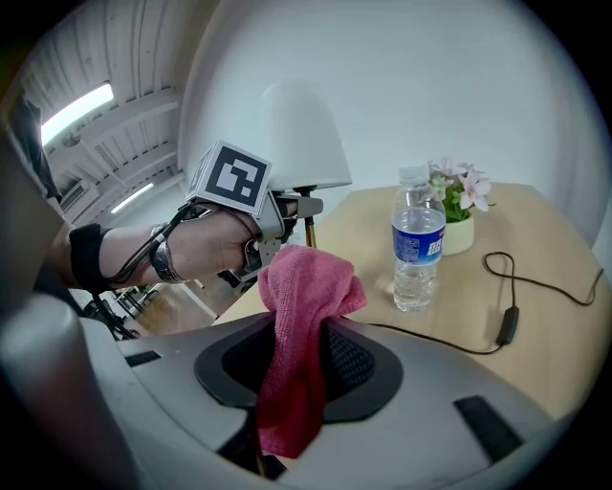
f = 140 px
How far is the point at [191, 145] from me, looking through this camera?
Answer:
1.825m
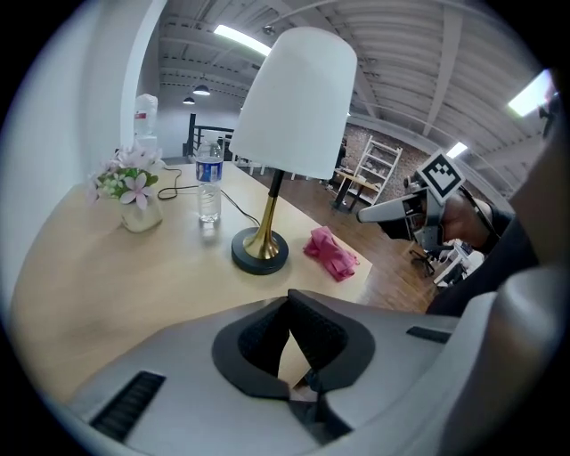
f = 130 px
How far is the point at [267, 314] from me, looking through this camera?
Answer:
0.075m
